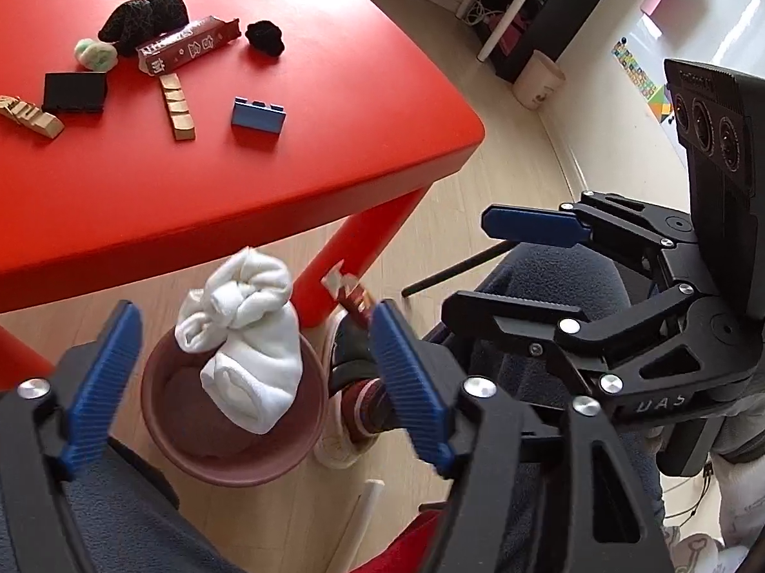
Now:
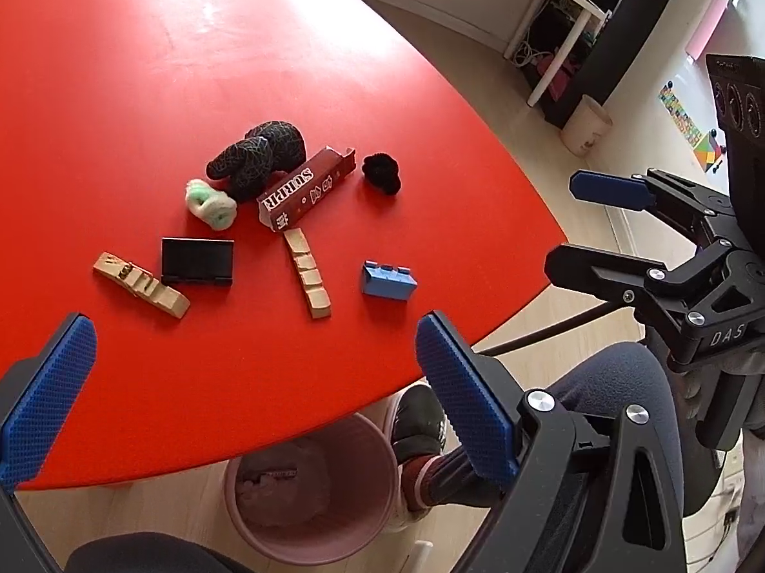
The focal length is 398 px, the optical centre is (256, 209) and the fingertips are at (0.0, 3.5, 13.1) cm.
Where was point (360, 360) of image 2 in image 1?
[221, 176]
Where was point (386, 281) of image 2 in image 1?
[252, 109]
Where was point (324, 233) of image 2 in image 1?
[201, 79]
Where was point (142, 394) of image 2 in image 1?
[9, 200]
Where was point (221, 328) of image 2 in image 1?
[89, 145]
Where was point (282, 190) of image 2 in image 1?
[161, 42]
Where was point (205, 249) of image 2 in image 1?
[80, 79]
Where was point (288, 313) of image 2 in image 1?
[155, 136]
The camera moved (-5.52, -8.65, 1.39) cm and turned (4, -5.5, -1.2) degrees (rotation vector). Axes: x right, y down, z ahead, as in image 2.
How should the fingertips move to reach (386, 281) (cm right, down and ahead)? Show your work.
In image 1: (252, 109)
Lens distortion: small
With the camera's turn undone = (252, 109) rotated by (-4, 5.5, 1.2) degrees = (292, 138)
Parallax in y = 138 - 281 = -143 px
Pixels from centre = 138 - 209 = -71 px
Depth = (focal length * move down - pixels from centre * move ahead) / parallax = (398 * (-8.65) - (-71) * 1.39) / (-143) = (-3442.7 - (-98.69)) / (-143) = -3344.01 / (-143) = 23.4 cm
Right of the camera ~ 8.0 cm
Down from the camera ~ 4.5 cm
Offset = (right, down, depth) - fingertips = (8.0, 4.5, 23.4) - (0.0, 3.5, 13.1) = (8.0, 1.0, 10.3) cm
Would closing now pinch that exact spot? no
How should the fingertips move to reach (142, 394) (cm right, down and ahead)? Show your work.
In image 1: (9, 200)
Lens distortion: too large to triangulate
Estimated depth ~ 17.6 cm
Right of the camera ~ -5.6 cm
Down from the camera ~ 9.1 cm
Offset = (right, down, depth) - fingertips = (-5.6, 9.1, 17.6) - (0.0, 3.5, 13.1) = (-5.6, 5.6, 4.5) cm
Would closing now pinch that exact spot? no
